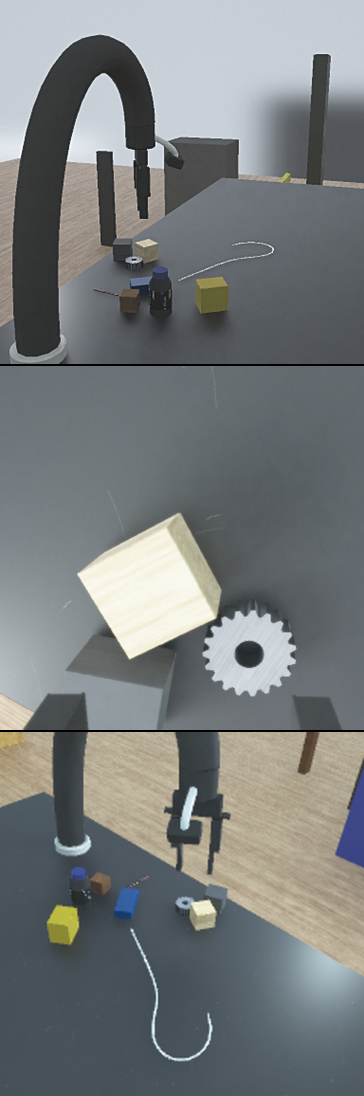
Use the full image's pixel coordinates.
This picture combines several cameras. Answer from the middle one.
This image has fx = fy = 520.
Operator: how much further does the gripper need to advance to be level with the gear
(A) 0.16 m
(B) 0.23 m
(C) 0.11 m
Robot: (C) 0.11 m
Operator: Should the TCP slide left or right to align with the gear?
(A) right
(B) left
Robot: (A) right
